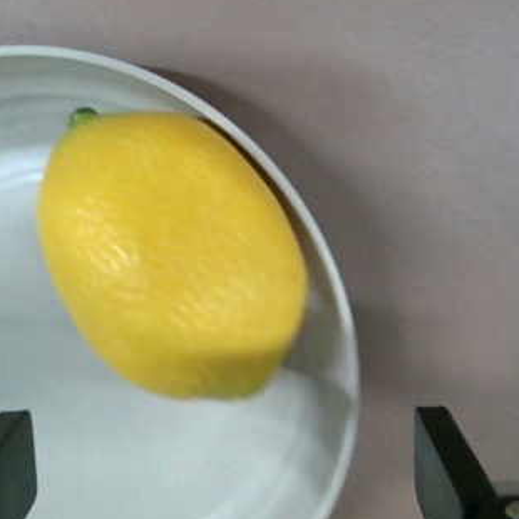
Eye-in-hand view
Say the depth of the lemon.
6.1 inches

The lemon: how wide?
2.6 inches

